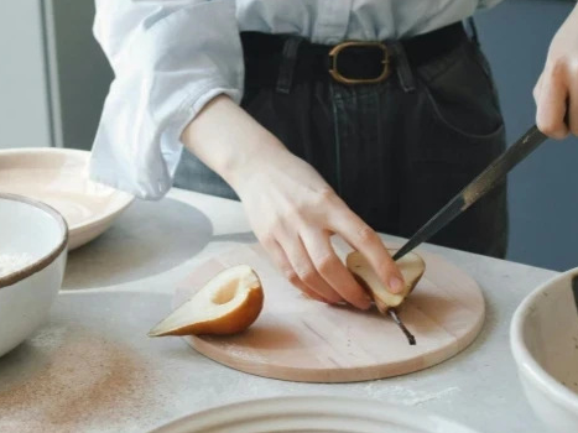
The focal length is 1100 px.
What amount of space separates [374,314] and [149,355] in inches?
7.3

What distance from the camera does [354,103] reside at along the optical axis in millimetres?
1168

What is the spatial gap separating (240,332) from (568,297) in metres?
0.25

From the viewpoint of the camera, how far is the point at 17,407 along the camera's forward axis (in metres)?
0.76

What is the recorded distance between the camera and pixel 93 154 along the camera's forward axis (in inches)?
42.2

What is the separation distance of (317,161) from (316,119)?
0.05 m

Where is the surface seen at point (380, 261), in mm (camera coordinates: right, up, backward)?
(72, -35, -860)

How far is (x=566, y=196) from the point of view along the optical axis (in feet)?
6.85

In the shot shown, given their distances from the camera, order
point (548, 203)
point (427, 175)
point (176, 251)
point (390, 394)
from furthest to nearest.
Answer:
point (548, 203)
point (427, 175)
point (176, 251)
point (390, 394)

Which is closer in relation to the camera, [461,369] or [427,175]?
[461,369]

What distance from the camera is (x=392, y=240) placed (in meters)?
1.04

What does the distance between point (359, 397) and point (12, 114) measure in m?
2.03

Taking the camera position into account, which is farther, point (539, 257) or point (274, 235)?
point (539, 257)

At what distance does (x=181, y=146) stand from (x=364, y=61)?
240mm

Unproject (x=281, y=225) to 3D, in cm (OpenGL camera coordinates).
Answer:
(-1, -1, -91)

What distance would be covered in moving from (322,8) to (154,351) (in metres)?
0.45

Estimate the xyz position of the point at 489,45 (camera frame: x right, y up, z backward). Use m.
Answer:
(0.38, 0.32, -2.09)

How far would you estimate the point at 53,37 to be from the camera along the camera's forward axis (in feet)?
7.84

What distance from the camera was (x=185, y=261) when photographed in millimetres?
1008

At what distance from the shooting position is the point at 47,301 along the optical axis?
80cm

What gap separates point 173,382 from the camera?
80cm

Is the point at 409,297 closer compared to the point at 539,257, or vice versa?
the point at 409,297

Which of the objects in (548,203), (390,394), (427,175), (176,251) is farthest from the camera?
(548,203)
